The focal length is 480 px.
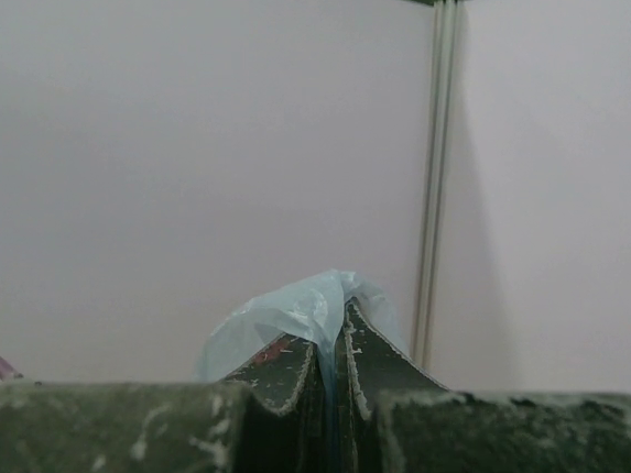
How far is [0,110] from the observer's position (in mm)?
566

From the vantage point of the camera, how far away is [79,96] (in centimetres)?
59.8

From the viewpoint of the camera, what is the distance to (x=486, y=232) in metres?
0.818

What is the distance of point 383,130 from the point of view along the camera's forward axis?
2.686ft

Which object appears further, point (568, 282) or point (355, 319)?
point (568, 282)

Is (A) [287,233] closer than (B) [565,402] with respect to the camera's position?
No

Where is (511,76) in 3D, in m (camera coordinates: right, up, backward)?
(0.319, 0.260, -0.747)

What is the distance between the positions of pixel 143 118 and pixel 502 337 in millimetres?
668

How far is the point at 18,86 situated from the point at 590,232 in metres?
0.772

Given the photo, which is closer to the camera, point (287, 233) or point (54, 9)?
point (54, 9)

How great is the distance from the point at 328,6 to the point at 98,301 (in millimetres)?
543

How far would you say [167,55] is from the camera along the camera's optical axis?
633mm

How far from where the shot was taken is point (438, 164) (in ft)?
2.855

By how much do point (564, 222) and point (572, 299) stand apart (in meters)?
0.118

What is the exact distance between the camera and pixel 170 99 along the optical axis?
2.119 feet

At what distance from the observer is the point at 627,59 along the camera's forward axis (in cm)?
60.4

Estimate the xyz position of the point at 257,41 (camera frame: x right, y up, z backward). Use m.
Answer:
(-0.082, 0.280, -0.683)
